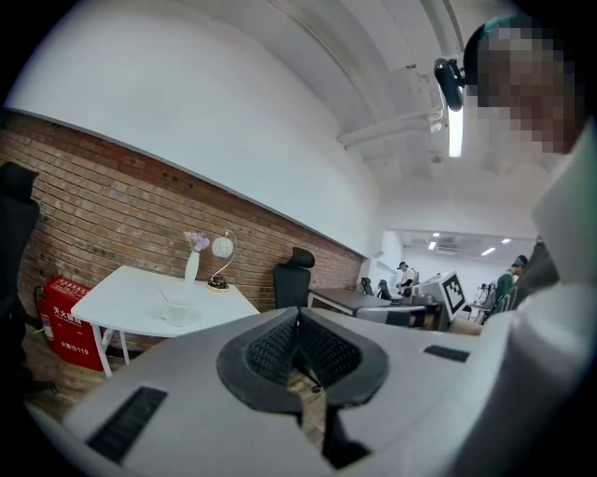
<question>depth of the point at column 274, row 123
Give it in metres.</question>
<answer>Around 1.06 meters</answer>
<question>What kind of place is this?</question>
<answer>It is an indoor office or workspace with a brick lower wall, desks and chairs.</answer>
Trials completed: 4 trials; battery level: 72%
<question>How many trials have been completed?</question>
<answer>4 trials have been completed.</answer>
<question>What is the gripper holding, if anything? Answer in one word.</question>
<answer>Nothing</answer>
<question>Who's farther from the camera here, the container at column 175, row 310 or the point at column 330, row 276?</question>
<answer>The point at column 330, row 276</answer>
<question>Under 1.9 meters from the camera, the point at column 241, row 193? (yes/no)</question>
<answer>Yes</answer>
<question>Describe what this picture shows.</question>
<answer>A wide-angle view past a black gripper shows an office with a brick and white wall, a white table holding a vase of flowers and a cup, a red fire equipment box, black chairs, and a few people.</answer>
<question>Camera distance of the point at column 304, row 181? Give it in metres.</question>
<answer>Around 1.37 meters</answer>
